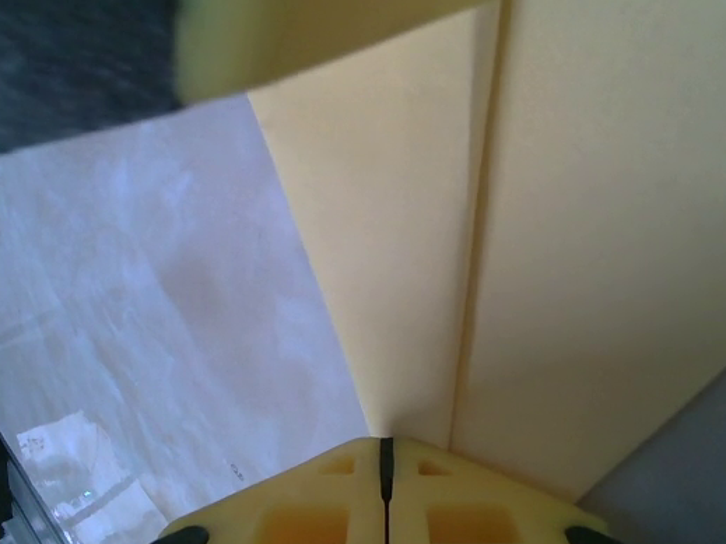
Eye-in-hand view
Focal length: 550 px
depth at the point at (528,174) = 6.7 cm
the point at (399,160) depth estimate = 8.0 cm
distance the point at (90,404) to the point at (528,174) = 18.6 cm
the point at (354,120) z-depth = 8.5 cm
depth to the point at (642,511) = 6.7 cm
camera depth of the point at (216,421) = 13.8 cm
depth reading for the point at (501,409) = 7.7 cm
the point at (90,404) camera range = 19.9 cm
